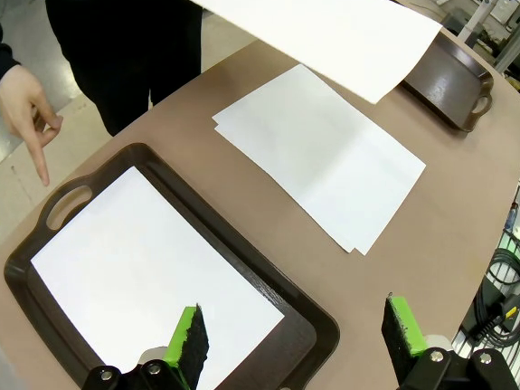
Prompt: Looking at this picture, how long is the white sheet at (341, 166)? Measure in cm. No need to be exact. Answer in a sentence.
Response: The overall length of the white sheet at (341, 166) works out to 31 cm.

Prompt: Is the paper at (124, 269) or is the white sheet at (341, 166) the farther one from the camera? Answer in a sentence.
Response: Between the paper at (124, 269) and the white sheet at (341, 166), the greater distance from the camera belongs to the white sheet.

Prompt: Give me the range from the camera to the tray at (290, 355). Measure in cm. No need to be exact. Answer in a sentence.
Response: The estimated depth of the tray at (290, 355) from the camera is 39 cm.

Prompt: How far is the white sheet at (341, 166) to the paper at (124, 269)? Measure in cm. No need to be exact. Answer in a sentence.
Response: The estimated distance from the paper at (124, 269) to the white sheet at (341, 166) is 35 cm.

